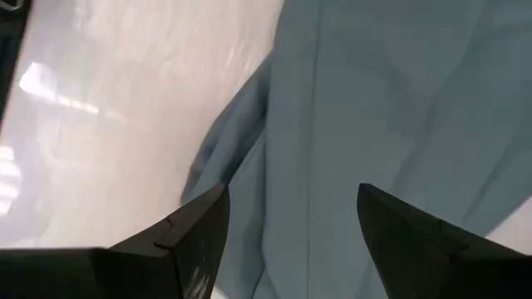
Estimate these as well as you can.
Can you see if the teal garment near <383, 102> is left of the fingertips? No
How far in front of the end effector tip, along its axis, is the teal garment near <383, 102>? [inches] About 4.8 inches, forward only.
